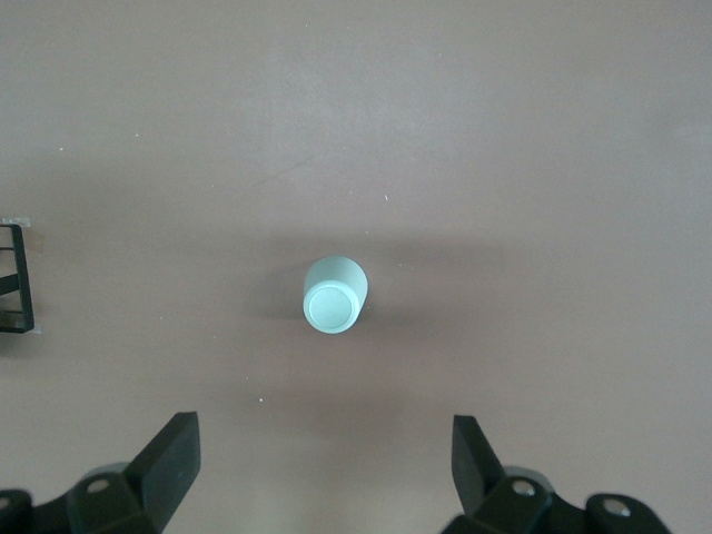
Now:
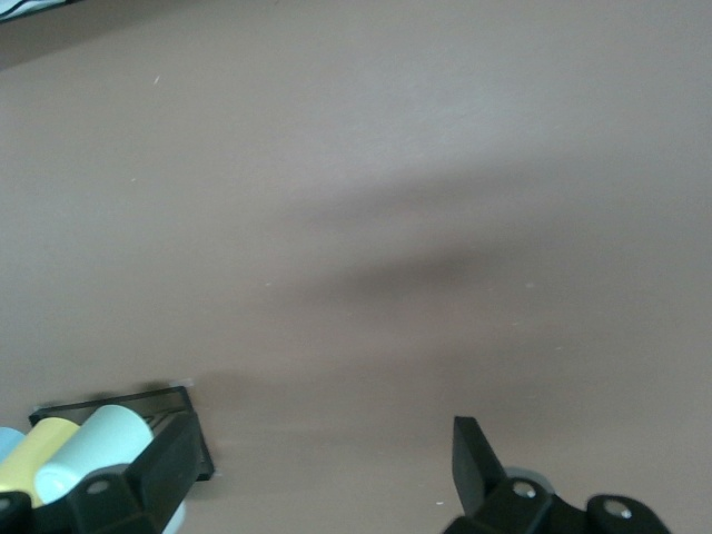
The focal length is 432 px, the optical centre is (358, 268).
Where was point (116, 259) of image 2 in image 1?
out of view
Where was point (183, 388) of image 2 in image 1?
[17, 227]
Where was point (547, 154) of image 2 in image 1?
[426, 78]
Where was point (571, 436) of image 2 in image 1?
[394, 355]
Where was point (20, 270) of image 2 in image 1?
out of view
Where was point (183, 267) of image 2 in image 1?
[47, 94]
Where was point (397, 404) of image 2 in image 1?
[240, 290]
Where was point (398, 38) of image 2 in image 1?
out of view
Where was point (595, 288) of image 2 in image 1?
[442, 216]
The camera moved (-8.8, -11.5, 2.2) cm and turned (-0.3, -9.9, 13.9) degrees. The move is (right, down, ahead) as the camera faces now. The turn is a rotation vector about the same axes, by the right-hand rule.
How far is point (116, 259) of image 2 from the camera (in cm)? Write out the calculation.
In image 1: out of view, so can't triangulate
Depth ≈ 50.9 cm
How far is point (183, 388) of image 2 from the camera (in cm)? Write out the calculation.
In image 1: (17, 227)
Lens distortion: small
Corrected for the turn = (17, 227) rotated by (0.3, 9.9, -13.9) degrees = (124, 295)
Disparity in y = 295 − 388 = -93 px
Pixels from centre = 295 − 268 = 27 px
Depth = (focal length × move down − pixels from centre × move ahead) / disparity = (432 × (-11.5) − 27 × 2.2) / (-93) = (-4968 − 59.4) / (-93) = -5027.4 / (-93) = 54.1 cm
